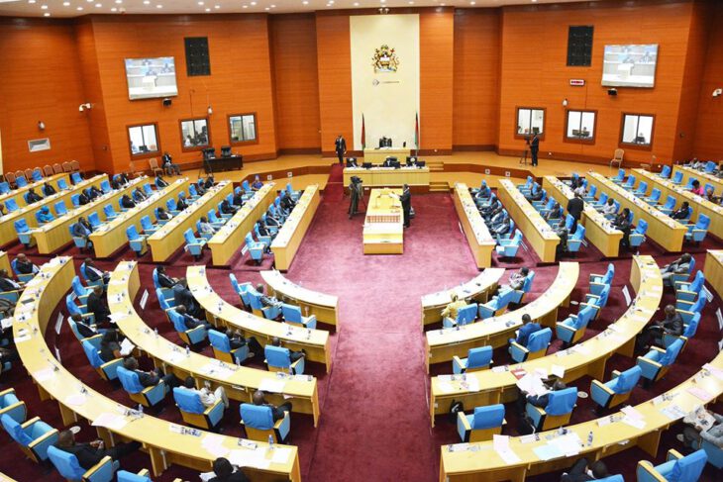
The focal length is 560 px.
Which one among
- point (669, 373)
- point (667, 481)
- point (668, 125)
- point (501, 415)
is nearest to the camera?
point (667, 481)

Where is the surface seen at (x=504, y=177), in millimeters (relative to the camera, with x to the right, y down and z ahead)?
(6011, -2662, 23641)

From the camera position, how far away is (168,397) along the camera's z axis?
926 centimetres

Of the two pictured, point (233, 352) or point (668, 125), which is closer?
point (233, 352)

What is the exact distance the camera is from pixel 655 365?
29.2 feet

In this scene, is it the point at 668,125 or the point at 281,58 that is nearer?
the point at 668,125

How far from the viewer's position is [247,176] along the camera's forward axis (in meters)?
23.6

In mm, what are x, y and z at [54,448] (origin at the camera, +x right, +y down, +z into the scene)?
(-3691, 2504, 6777)

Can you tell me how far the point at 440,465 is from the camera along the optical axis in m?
7.35

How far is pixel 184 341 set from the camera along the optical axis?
36.6 ft

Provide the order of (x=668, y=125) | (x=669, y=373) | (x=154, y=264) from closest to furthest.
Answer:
(x=669, y=373) → (x=154, y=264) → (x=668, y=125)

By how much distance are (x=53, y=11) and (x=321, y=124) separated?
1118cm

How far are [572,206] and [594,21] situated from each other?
1049 cm

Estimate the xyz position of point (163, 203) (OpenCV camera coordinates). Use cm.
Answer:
(-668, -127, 1903)

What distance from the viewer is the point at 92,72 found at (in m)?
22.7

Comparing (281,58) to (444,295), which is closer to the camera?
(444,295)

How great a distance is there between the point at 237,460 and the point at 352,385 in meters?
3.03

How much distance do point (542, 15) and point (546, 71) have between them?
2281 mm

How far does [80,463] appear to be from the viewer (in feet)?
23.0

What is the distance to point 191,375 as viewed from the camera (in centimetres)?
897

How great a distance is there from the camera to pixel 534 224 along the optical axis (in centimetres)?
1552

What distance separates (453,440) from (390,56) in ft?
65.6

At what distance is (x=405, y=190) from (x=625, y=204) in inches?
264
